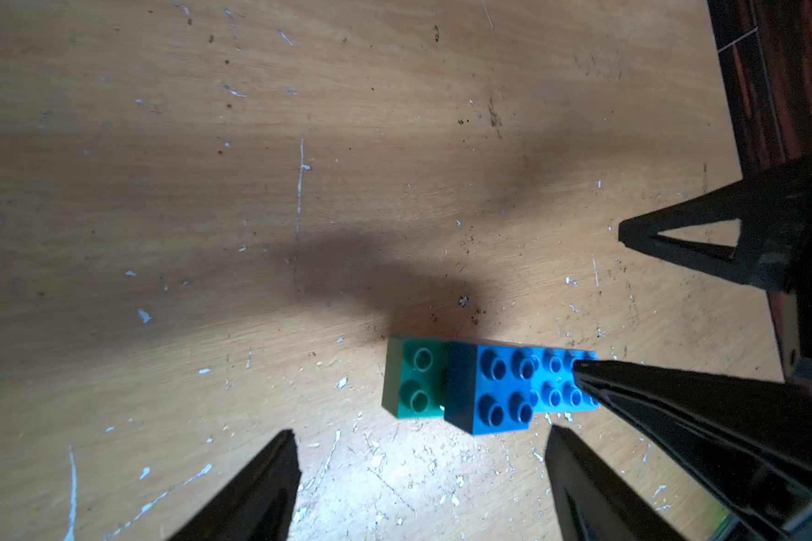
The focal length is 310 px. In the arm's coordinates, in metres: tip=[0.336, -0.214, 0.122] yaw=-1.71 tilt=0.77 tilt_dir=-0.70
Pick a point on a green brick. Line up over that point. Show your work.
Green brick: at (415, 355)
Where the gripper would land: (334, 380)
Gap right in the picture ≈ 0.015 m
Gap up in the picture ≈ 0.021 m
Picture right, in the arm's axes = (cos(yaw), sin(yaw)) = (cos(-1.71), sin(-1.71)) = (-0.139, -0.990)
Picture up, in the arm's axes = (-sin(yaw), cos(yaw)) = (0.990, -0.139)
Move = gap right · picture right + gap up · picture up = 0.015 · (-0.139, -0.990) + 0.021 · (0.990, -0.139) = (0.019, -0.018) m
New position = tip + move = (0.336, -0.214) + (0.019, -0.018) = (0.355, -0.232) m
Length of the move = √(0.019² + (-0.018)²) = 0.026 m
Already lined up (within 0.02 m)? 0.026 ≥ 0.02, so no
